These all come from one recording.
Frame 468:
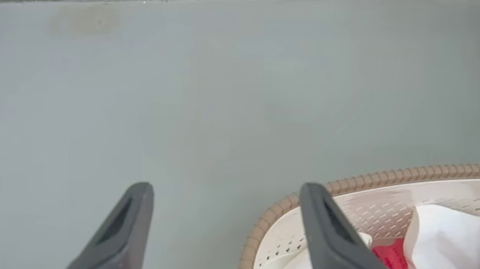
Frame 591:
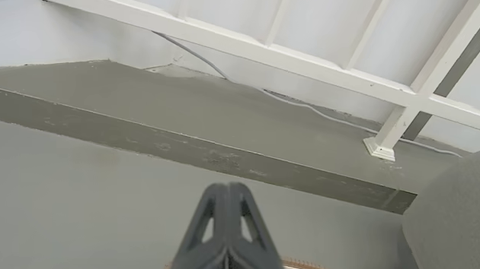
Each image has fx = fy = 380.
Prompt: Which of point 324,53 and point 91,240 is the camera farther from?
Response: point 324,53

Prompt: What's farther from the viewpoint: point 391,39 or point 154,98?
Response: point 391,39

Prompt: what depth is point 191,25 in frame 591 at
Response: 79.4cm

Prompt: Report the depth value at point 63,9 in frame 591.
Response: 78.5cm

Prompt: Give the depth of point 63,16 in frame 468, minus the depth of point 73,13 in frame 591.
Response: -31.3cm

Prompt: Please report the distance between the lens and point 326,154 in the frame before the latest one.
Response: 44.5cm

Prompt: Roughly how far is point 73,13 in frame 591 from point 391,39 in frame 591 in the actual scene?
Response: 83.9cm

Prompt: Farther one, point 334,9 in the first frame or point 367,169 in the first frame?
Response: point 334,9 in the first frame

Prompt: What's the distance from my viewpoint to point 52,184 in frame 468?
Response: 38.8cm

